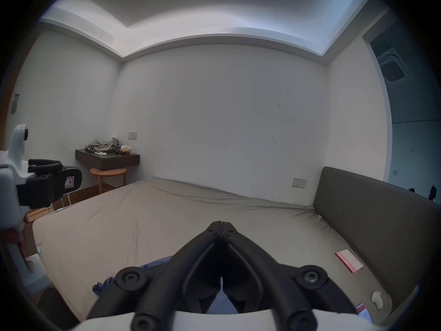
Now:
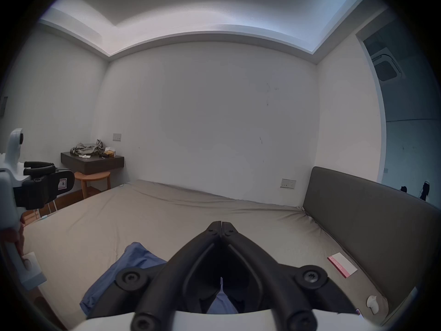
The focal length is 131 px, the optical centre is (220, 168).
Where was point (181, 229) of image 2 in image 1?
[198, 223]
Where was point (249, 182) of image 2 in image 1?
[262, 181]
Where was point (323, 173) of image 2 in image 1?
[333, 173]
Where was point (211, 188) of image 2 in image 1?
[225, 185]
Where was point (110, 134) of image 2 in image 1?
[126, 133]
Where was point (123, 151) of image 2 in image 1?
[139, 149]
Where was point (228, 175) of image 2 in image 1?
[241, 174]
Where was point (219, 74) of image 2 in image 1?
[233, 76]
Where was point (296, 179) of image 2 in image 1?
[307, 179]
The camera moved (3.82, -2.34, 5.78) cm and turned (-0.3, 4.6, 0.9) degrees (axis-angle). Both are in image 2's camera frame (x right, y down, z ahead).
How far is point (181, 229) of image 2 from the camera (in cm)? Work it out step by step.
Match in image 1: (198, 223)
Lens distortion: too large to triangulate
Depth ~ 71.7 cm
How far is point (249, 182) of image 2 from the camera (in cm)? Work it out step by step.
Match in image 1: (262, 181)
Lens distortion: small
Without the rotation = (262, 181) rotated by (0.3, -4.6, -0.9) degrees = (251, 179)
Parallax in y = 179 - 182 = -3 px, too small to triangulate
Depth ~ 133.4 cm
